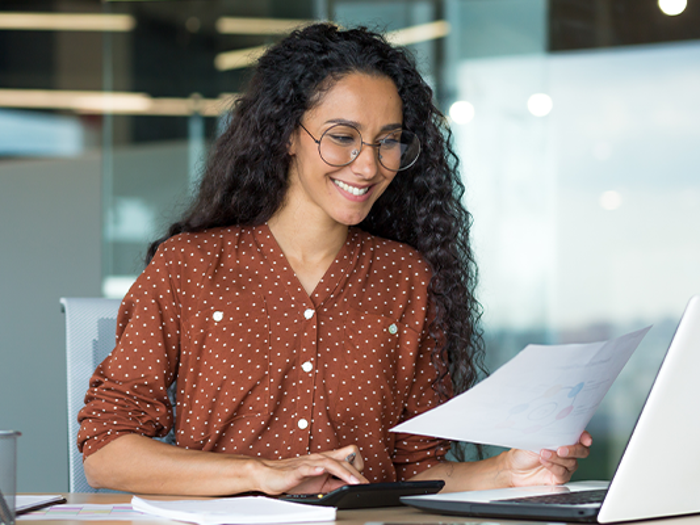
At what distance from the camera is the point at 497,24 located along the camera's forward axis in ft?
11.2

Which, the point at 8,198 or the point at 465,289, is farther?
the point at 8,198

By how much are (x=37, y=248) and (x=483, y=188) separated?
1.96 m

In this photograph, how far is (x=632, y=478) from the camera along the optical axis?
0.84 m

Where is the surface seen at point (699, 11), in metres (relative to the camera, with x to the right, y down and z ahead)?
(1.39, -1.00, 3.29)

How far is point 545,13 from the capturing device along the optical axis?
3.41 meters

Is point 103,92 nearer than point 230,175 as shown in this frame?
No

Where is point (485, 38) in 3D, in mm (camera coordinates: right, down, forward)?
(565, -935, 3437)

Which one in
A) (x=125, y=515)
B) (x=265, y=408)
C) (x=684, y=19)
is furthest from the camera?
(x=684, y=19)

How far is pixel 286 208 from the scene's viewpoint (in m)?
1.59

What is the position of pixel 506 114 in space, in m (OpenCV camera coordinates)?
(0.64, -0.61, 3.39)

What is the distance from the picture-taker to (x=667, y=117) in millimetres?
3265

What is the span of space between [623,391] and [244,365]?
230cm

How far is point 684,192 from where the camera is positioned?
128 inches

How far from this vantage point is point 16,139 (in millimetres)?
3734

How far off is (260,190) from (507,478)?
71 centimetres

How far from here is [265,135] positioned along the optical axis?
159 cm

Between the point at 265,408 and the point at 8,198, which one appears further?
the point at 8,198

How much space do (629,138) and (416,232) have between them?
1.90 m

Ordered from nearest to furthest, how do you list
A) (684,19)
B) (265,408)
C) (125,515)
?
1. (125,515)
2. (265,408)
3. (684,19)

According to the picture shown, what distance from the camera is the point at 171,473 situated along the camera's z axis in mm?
1181

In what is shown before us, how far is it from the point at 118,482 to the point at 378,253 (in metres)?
0.66

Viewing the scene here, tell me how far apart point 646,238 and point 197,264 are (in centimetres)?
231
